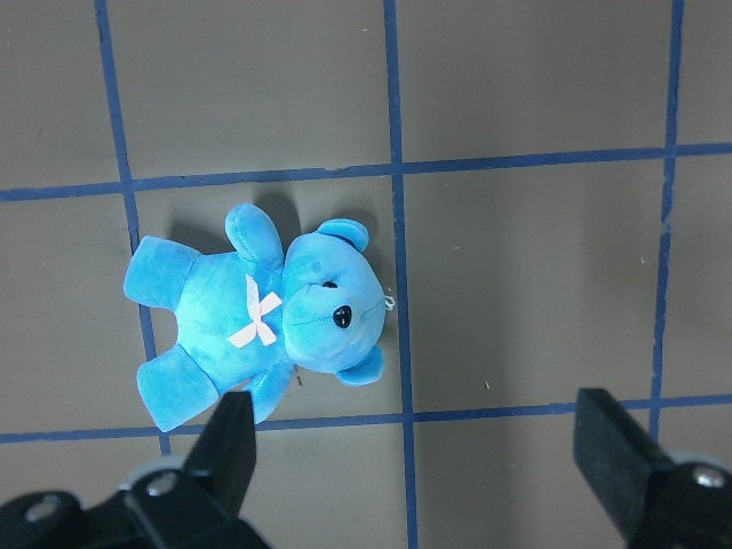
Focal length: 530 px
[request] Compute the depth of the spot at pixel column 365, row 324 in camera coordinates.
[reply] Around 426 mm.
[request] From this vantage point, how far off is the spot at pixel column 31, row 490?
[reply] Around 506 mm.
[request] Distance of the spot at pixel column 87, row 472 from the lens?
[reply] Around 503 mm.
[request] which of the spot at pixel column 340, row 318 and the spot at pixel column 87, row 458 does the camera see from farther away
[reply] The spot at pixel column 87, row 458.
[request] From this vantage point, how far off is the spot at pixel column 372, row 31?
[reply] Around 448 mm.
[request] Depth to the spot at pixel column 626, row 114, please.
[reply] Around 459 mm.
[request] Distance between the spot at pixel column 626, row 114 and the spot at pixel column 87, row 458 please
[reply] Around 584 mm.
